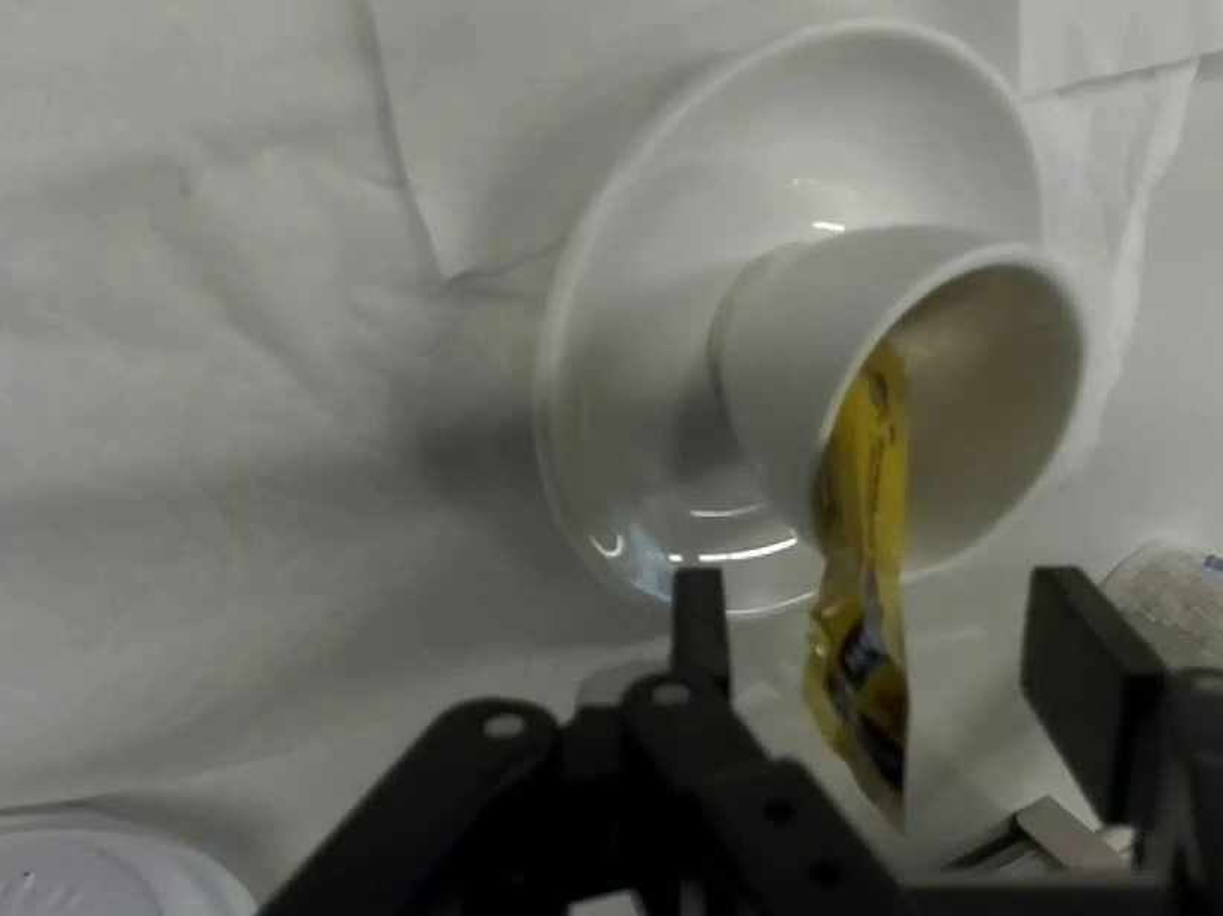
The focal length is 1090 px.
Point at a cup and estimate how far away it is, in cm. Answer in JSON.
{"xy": [972, 341], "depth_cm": 20.5}
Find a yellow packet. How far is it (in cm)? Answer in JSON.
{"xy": [853, 668], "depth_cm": 14.7}
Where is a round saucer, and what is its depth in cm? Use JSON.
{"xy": [847, 128], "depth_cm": 19.6}
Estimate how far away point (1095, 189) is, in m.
0.26
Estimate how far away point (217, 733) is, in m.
0.20
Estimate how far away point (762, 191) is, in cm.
19.6
